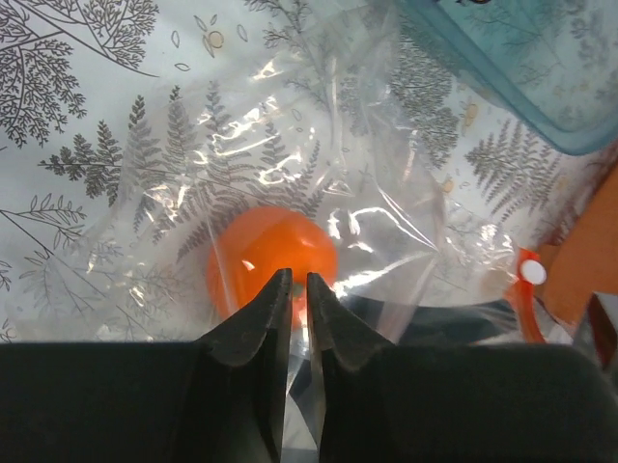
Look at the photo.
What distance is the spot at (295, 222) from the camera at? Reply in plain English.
The camera is 20.4 centimeters from the spot at (295, 222).

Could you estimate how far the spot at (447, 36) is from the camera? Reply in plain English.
The depth is 15.3 centimeters.

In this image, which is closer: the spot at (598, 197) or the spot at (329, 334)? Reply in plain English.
The spot at (329, 334), by the look of it.

